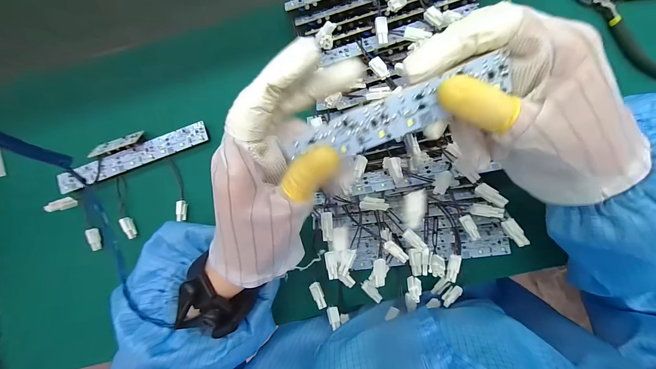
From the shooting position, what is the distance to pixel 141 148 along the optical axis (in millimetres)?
326

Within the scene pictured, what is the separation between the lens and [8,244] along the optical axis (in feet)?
1.245

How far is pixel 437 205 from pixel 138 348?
0.284m

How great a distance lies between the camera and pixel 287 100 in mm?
148

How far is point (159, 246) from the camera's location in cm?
24.1

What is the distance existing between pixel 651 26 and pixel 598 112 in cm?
48.0

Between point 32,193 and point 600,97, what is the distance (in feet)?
2.004

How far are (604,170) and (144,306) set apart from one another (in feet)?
1.026

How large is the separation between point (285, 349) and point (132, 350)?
149mm

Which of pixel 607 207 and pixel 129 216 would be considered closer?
pixel 607 207

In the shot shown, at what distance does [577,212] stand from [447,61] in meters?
0.138

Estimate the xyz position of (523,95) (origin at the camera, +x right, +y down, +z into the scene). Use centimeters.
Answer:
(10.4, -4.7, 14.6)

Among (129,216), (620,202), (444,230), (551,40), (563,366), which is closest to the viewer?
(551,40)

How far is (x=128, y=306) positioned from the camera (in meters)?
0.213

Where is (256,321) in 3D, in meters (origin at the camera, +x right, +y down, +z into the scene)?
(-0.056, 0.108, 0.217)

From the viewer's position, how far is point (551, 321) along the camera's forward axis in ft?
0.978

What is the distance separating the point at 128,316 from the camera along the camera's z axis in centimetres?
20.7

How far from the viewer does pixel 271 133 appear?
161 mm

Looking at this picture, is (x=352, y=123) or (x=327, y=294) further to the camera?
(x=327, y=294)

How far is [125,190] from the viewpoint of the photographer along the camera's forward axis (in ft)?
1.122

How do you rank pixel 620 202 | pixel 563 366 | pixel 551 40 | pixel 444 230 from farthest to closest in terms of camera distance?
1. pixel 444 230
2. pixel 563 366
3. pixel 620 202
4. pixel 551 40

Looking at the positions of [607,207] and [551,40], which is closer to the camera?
[551,40]

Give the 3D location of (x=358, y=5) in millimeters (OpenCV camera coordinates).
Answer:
(32, -186, 288)
